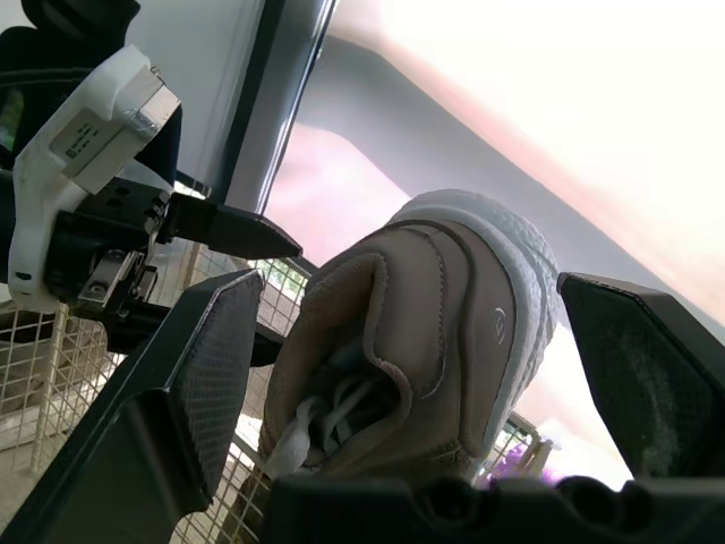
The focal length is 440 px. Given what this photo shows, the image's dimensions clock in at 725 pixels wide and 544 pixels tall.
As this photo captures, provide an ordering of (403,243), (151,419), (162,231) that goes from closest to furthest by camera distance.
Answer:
(151,419)
(403,243)
(162,231)

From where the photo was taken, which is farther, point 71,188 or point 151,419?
point 71,188

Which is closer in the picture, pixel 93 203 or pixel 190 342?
pixel 190 342

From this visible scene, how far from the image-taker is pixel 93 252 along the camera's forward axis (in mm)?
184

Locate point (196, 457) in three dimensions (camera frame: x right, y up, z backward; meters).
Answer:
(-0.025, -0.030, -0.068)

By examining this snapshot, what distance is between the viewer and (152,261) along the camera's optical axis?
225 millimetres

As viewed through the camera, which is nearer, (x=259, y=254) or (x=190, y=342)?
(x=190, y=342)

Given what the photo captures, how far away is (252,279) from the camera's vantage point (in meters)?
0.10

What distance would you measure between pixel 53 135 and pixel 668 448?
7.85 inches

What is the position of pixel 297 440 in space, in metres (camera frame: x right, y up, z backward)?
(-0.020, -0.055, -0.141)

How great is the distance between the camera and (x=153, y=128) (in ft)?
0.55

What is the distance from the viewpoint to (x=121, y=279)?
0.19 metres

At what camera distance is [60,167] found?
0.16m

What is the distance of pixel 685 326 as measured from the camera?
0.228 feet

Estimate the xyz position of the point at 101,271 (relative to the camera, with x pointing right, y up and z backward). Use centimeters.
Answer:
(-10.7, -0.2, -18.3)

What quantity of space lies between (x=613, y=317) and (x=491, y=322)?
0.197 feet

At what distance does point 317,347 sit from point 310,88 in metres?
0.99

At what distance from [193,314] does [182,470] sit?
0.081ft

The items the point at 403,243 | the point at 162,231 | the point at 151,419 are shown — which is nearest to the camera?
the point at 151,419

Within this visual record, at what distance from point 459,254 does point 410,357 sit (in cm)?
3.8

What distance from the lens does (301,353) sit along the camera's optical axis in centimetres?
14.9

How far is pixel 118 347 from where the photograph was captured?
20.2cm

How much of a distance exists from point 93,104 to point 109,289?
0.07 meters
